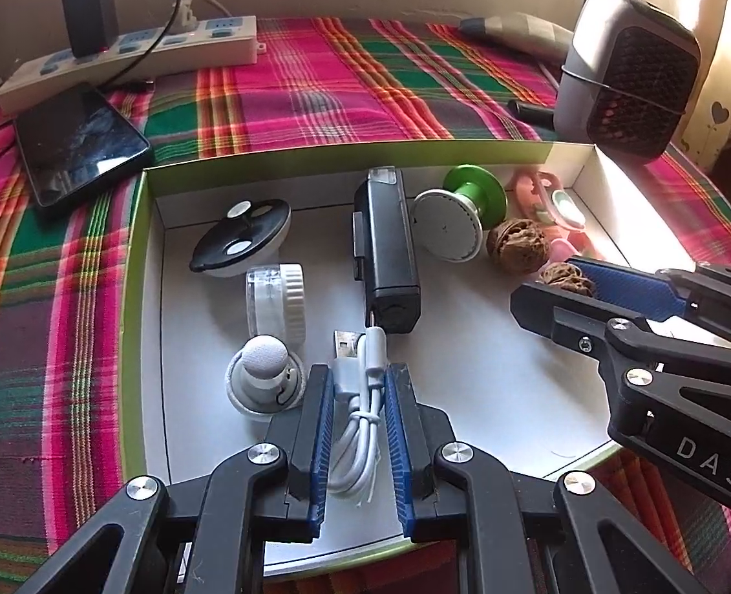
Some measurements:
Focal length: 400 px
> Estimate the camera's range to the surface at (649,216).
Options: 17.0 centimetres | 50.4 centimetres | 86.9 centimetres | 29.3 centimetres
17.0 centimetres
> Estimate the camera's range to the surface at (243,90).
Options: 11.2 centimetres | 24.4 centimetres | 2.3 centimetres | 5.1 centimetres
24.4 centimetres
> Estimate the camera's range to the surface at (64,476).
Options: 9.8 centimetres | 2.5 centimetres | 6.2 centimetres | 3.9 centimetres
9.8 centimetres
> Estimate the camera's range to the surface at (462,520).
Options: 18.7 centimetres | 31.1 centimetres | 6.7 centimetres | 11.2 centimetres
6.7 centimetres
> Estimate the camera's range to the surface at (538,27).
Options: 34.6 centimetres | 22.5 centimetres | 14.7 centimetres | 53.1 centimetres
34.6 centimetres
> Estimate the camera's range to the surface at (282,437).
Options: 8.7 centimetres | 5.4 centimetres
8.7 centimetres
